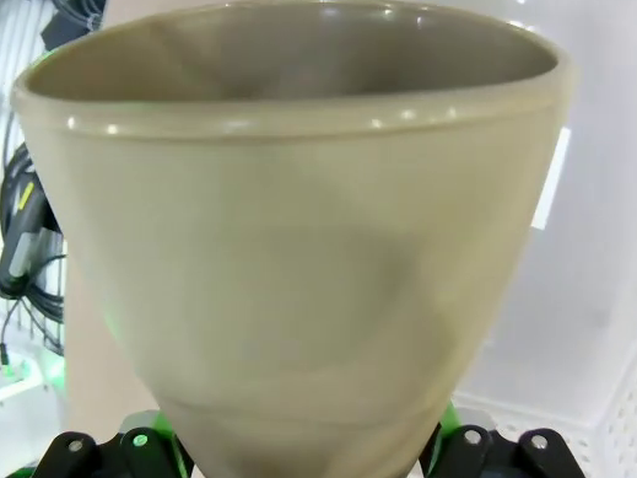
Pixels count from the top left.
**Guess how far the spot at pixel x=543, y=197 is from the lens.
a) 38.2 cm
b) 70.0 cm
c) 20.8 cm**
c) 20.8 cm

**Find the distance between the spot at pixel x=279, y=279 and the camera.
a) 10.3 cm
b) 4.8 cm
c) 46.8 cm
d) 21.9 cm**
b) 4.8 cm

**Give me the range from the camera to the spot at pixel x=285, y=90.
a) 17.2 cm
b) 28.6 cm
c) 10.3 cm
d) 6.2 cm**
c) 10.3 cm

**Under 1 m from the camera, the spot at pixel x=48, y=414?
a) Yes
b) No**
a) Yes

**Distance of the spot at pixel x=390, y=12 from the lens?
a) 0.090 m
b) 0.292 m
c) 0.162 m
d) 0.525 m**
a) 0.090 m

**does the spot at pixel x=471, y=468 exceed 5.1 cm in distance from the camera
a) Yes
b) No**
a) Yes

